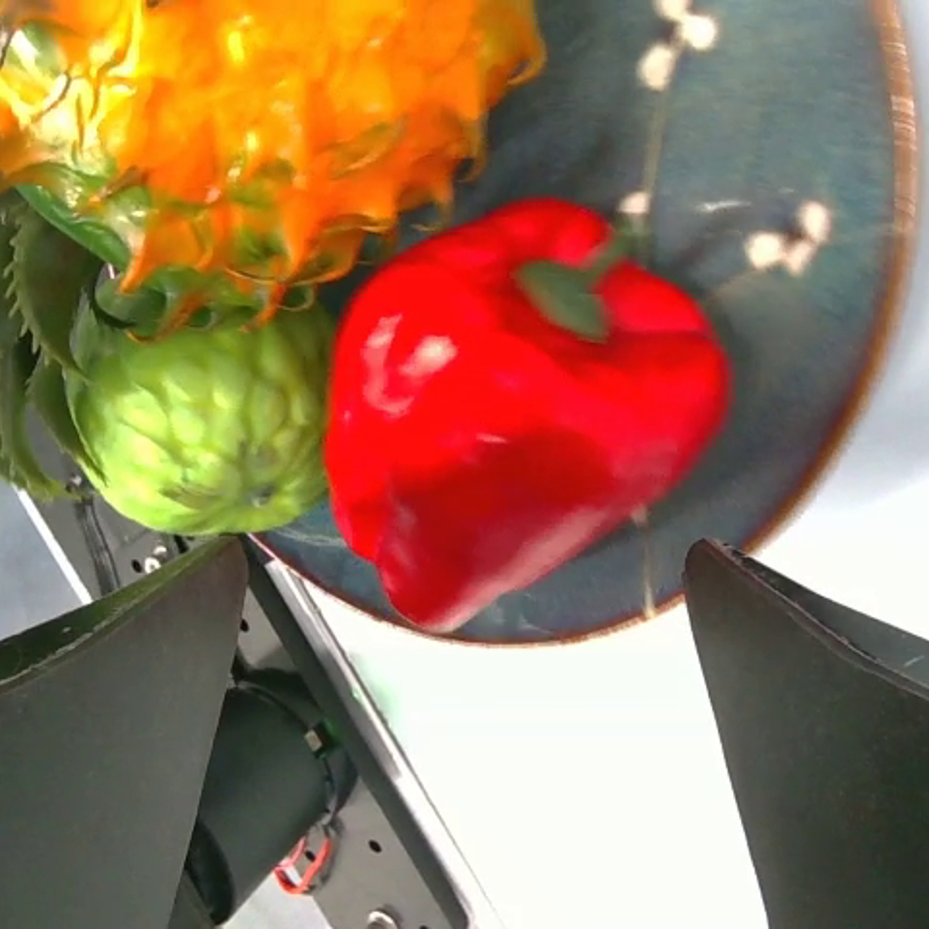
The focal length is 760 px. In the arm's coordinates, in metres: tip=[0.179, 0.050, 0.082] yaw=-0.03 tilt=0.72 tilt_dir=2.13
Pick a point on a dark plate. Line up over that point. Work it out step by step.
Dark plate: at (790, 175)
Going straight down, the gripper lands at: (458, 538)
Offset right in the image ≈ 0.051 m
Offset up in the image ≈ 0.069 m
Image right, in the arm's axes = (cos(yaw), sin(yaw)) = (cos(-0.03), sin(-0.03)) = (1.000, -0.030)
Image up, in the arm's axes = (-sin(yaw), cos(yaw)) = (0.030, 1.000)
Move = offset right × image right + offset up × image up = 0.051 × (1.000, -0.030) + 0.069 × (0.030, 1.000) = (0.053, 0.067) m
Goal = tip + move = (0.179, 0.050) + (0.053, 0.067) = (0.232, 0.117) m
Distance to move = √(0.053² + 0.067²) = 0.085 m
Lined up before moving (within 0.02 m)? 0.085 ≥ 0.02, so no
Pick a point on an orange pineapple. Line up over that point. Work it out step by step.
Orange pineapple: at (287, 117)
Going straight down, the gripper lands at: (458, 538)
Offset right in the image ≈ -0.016 m
Offset up in the image ≈ 0.076 m
Image right, in the arm's axes = (cos(yaw), sin(yaw)) = (cos(-0.03), sin(-0.03)) = (1.000, -0.030)
Image up, in the arm's axes = (-sin(yaw), cos(yaw)) = (0.030, 1.000)
Move = offset right × image right + offset up × image up = -0.016 × (1.000, -0.030) + 0.076 × (0.030, 1.000) = (-0.014, 0.076) m
Goal = tip + move = (0.179, 0.050) + (-0.014, 0.076) = (0.165, 0.126) m
Distance to move = √((-0.014)² + 0.076²) = 0.077 m
Lined up before moving (within 0.02 m)? 0.077 ≥ 0.02, so no
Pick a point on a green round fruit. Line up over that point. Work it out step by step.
Green round fruit: at (200, 426)
Going straight down, the gripper lands at: (458, 538)
Offset right in the image ≈ -0.062 m
Offset up in the image ≈ 0.016 m
Image right, in the arm's axes = (cos(yaw), sin(yaw)) = (cos(-0.03), sin(-0.03)) = (1.000, -0.030)
Image up, in the arm's axes = (-sin(yaw), cos(yaw)) = (0.030, 1.000)
Move = offset right × image right + offset up × image up = -0.062 × (1.000, -0.030) + 0.016 × (0.030, 1.000) = (-0.062, 0.018) m
Goal = tip + move = (0.179, 0.050) + (-0.062, 0.018) = (0.117, 0.068) m
Distance to move = √((-0.062)² + 0.018²) = 0.065 m
Lined up before moving (within 0.02 m)? 0.065 ≥ 0.02, so no
